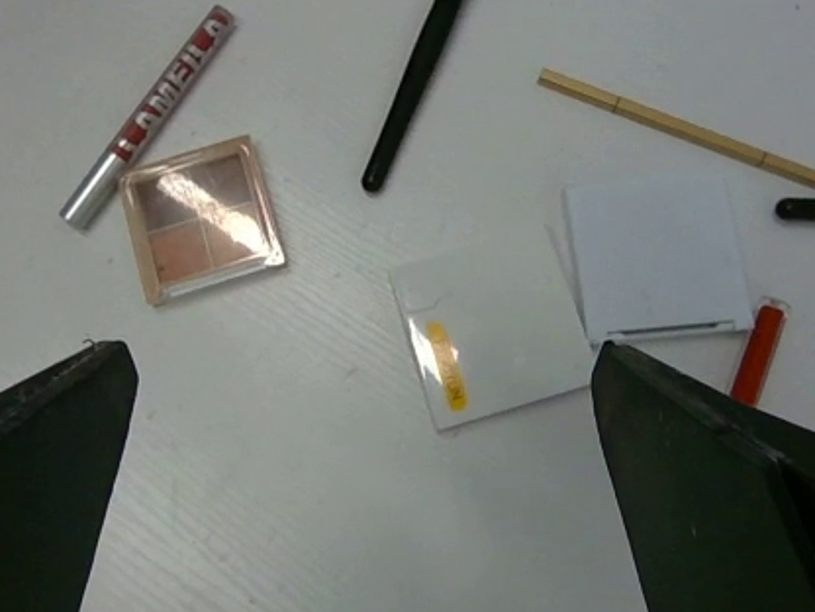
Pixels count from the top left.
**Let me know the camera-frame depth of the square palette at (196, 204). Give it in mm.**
370 mm.

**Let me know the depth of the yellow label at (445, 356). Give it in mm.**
343 mm.

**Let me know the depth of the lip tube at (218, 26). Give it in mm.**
388 mm.

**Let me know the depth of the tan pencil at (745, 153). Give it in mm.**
365 mm.

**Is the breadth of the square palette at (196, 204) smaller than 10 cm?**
Yes.

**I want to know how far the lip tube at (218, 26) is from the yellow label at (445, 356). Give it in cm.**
19.8 cm.

